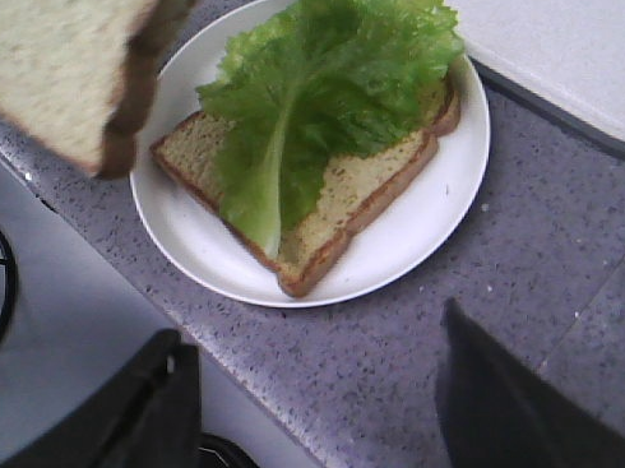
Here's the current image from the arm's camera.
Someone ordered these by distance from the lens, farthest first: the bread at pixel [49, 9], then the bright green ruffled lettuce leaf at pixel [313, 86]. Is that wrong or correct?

wrong

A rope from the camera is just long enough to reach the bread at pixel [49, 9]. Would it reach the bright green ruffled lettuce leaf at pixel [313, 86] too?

no

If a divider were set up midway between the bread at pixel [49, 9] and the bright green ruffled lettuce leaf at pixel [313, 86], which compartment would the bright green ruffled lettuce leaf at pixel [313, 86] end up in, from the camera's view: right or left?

right

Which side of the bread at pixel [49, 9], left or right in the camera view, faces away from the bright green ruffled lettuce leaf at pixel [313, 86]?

left

